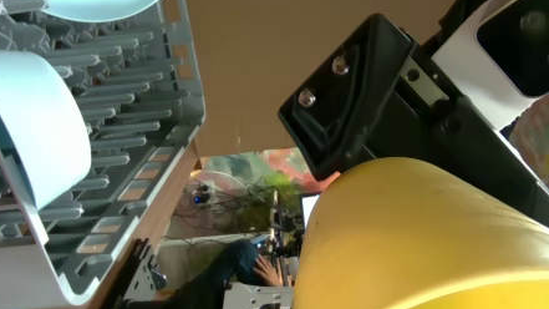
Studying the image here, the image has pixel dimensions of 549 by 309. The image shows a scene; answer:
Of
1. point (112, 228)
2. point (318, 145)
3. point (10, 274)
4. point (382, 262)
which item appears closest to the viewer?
point (382, 262)

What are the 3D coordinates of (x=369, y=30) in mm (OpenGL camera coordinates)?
(37, 48, -160)

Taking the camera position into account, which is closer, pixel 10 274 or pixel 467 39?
pixel 467 39

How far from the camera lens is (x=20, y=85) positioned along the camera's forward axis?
0.246 meters

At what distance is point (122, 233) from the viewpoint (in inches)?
15.26

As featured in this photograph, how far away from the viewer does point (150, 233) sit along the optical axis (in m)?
0.673

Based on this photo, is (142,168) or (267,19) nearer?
(142,168)

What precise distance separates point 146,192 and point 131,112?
0.560 ft

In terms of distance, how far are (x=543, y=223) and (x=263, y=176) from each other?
2.340 m

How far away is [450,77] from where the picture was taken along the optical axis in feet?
0.587

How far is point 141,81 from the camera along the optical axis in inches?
22.58

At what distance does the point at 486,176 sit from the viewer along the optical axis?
0.561 feet

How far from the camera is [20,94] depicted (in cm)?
24.4

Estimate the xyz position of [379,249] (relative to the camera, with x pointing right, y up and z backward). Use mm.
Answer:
(19, -17, -72)

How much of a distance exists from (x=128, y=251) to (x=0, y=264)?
32.4cm

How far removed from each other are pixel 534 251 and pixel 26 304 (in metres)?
0.337

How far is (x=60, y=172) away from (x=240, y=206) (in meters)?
2.324

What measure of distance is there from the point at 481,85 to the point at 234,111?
2.538ft

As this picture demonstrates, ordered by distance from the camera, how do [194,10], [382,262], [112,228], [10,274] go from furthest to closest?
[194,10]
[112,228]
[10,274]
[382,262]

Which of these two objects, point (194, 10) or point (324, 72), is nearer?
point (324, 72)

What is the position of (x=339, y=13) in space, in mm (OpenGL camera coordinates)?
(133, 287, -838)

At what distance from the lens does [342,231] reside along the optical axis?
90 mm

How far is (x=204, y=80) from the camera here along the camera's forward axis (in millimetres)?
903
